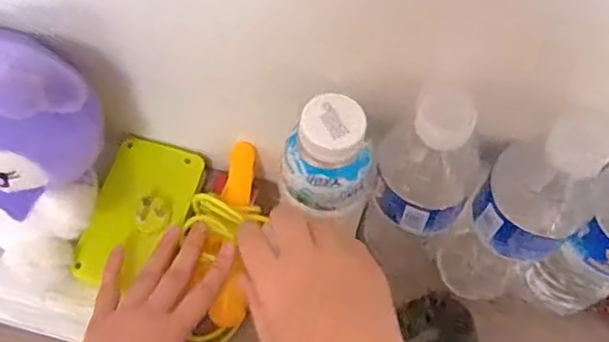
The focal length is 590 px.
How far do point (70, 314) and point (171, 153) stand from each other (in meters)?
0.157

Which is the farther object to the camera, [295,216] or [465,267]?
[465,267]

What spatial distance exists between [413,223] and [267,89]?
0.213 metres

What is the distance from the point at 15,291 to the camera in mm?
494

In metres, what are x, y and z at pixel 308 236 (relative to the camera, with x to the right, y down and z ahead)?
(0.002, 0.037, 0.353)

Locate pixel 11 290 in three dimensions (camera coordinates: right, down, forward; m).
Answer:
(-0.245, 0.098, 0.493)

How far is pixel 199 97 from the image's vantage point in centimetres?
53.8

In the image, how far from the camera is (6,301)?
50.0cm

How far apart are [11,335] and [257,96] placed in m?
0.331

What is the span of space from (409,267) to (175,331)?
0.205 m

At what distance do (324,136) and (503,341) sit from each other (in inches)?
10.32

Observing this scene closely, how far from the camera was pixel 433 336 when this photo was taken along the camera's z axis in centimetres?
50.0

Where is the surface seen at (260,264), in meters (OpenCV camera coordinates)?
(-0.027, 0.054, 0.356)

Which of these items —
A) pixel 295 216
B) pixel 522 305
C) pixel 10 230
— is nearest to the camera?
pixel 295 216

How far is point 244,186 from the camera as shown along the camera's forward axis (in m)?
0.506

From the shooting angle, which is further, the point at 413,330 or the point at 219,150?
the point at 219,150

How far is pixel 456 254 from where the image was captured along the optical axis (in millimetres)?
530

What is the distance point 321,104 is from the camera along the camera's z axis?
362mm

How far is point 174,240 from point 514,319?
0.937 feet

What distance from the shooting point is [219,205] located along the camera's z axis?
1.552 feet

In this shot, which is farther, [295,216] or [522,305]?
[522,305]

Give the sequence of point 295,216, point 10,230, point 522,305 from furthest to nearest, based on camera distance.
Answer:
1. point 522,305
2. point 10,230
3. point 295,216

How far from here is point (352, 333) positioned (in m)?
0.324
